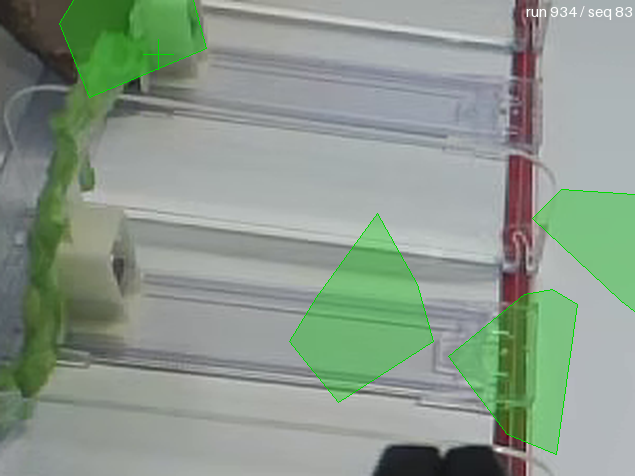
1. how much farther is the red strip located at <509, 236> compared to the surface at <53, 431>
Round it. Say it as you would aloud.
five centimetres
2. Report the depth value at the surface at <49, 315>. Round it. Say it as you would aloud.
twenty-six centimetres
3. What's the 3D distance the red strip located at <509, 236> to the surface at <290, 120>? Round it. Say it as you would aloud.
ten centimetres
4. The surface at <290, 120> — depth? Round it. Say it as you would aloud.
forty centimetres
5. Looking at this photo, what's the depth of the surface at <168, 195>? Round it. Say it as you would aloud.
thirty-eight centimetres
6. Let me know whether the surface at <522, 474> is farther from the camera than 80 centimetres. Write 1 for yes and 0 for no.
0
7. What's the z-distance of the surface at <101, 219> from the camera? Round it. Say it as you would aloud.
thirty-two centimetres
